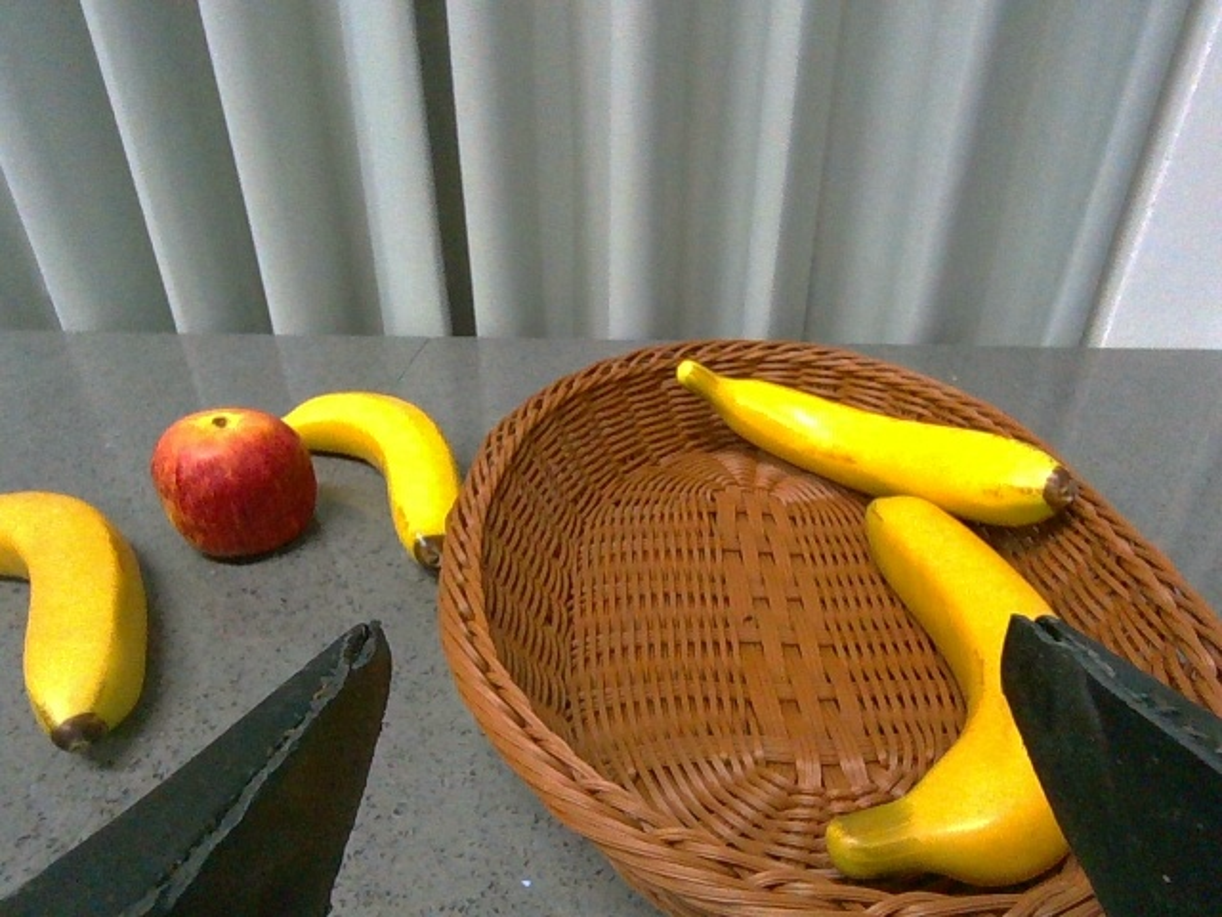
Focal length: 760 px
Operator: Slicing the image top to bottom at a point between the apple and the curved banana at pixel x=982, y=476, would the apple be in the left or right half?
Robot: left
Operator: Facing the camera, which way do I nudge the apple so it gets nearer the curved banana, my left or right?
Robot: left
